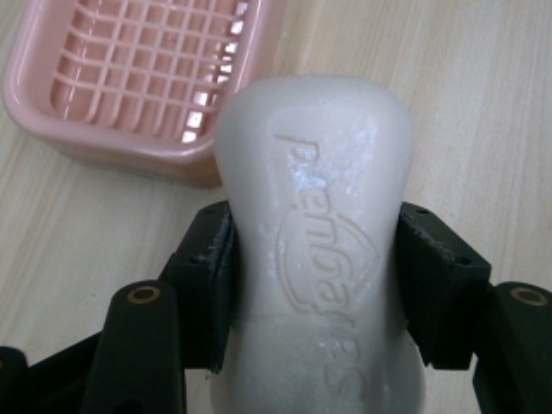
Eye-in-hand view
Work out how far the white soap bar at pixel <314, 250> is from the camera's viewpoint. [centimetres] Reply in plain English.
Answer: Roughly 7.1 centimetres.
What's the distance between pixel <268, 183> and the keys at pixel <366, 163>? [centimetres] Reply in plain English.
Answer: No keys in view, so I can't say.
